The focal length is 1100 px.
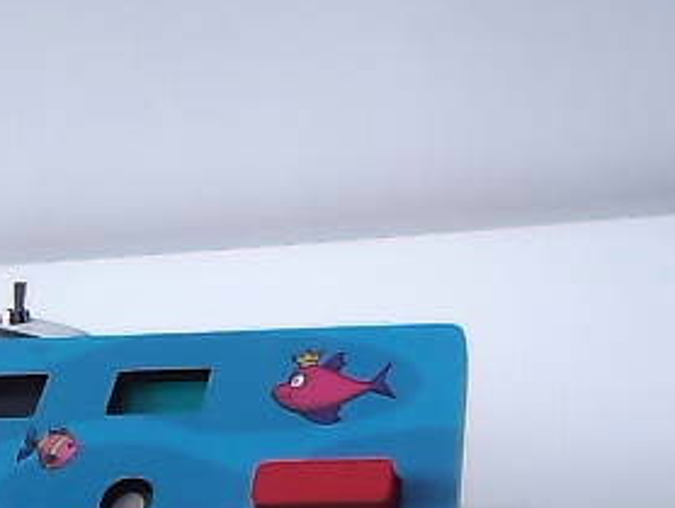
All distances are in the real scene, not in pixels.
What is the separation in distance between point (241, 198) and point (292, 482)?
0.36 m

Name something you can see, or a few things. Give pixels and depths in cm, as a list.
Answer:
- red bar block (324,492): 23.9 cm

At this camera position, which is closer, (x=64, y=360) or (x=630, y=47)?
(x=64, y=360)

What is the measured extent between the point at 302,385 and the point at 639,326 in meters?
0.20

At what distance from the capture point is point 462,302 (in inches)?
18.61

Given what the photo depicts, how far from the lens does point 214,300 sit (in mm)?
523

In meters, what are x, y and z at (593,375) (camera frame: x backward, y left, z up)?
(-0.397, -0.094, -0.044)

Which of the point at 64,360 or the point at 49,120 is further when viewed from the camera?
the point at 49,120

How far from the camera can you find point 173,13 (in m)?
0.55

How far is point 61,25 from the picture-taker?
562 mm

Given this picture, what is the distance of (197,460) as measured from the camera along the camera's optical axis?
0.26m

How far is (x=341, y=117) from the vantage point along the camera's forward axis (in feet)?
1.86

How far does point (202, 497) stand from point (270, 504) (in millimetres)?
21

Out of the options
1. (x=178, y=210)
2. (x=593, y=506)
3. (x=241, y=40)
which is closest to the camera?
(x=593, y=506)

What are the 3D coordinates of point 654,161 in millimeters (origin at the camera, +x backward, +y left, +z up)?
(-554, -159, 46)

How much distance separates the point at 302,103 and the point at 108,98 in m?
0.10

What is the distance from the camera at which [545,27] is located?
1.736 ft

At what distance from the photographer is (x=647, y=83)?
53.5 cm
